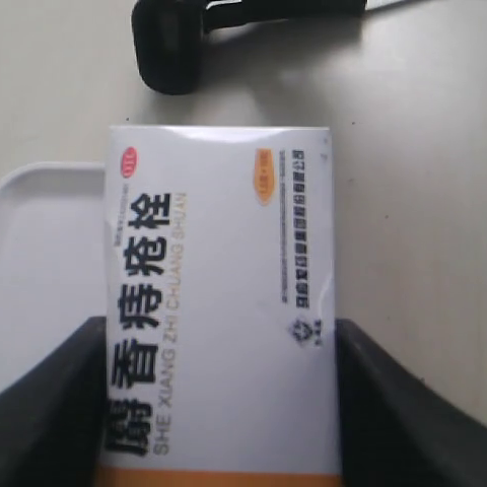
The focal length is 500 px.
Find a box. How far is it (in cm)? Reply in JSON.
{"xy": [220, 283], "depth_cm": 10.4}
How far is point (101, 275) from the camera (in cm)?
26.7
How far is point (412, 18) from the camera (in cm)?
34.7
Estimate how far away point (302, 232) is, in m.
0.11
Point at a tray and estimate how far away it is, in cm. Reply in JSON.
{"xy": [24, 281], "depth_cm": 27.2}
